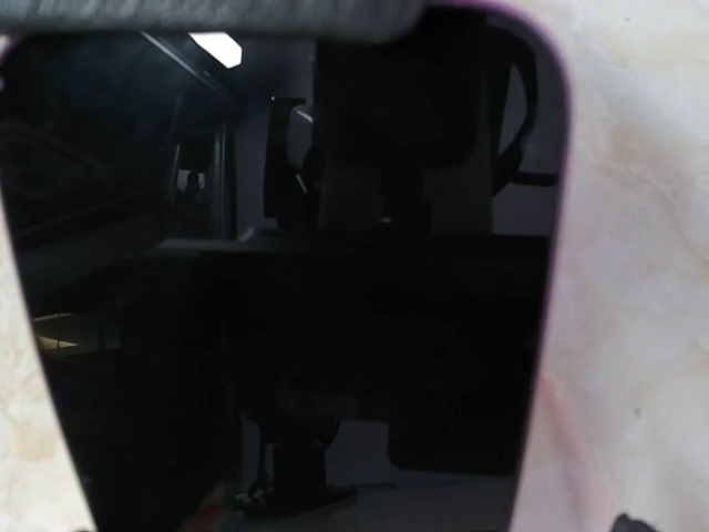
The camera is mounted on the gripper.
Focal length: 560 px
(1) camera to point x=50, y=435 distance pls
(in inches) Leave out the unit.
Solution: 6.5
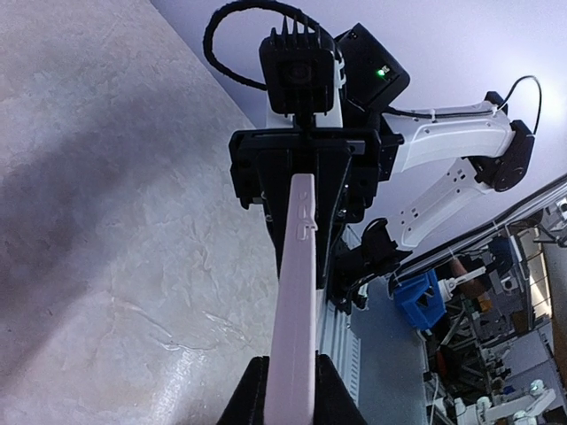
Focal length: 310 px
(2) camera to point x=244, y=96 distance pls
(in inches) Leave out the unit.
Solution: 25.4
